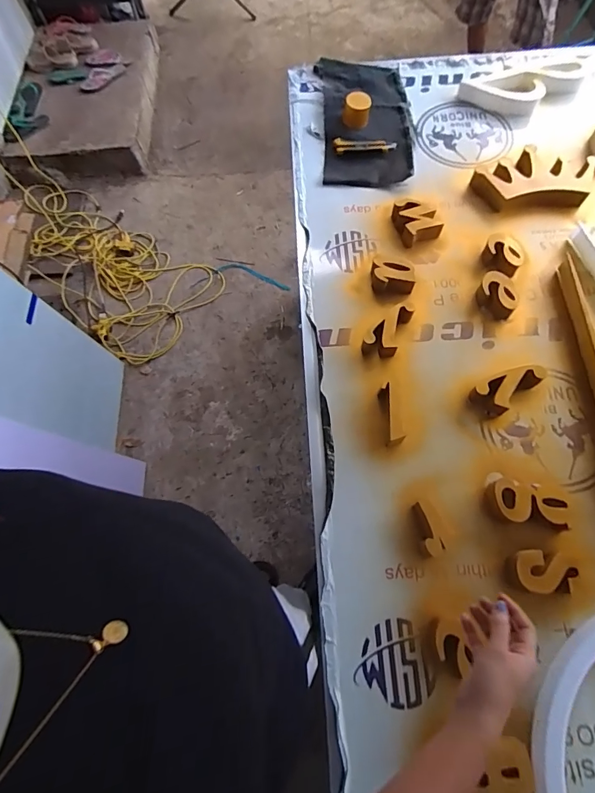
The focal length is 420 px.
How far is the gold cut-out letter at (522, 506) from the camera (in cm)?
71.8
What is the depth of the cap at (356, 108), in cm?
106.3
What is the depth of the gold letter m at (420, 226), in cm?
95.3
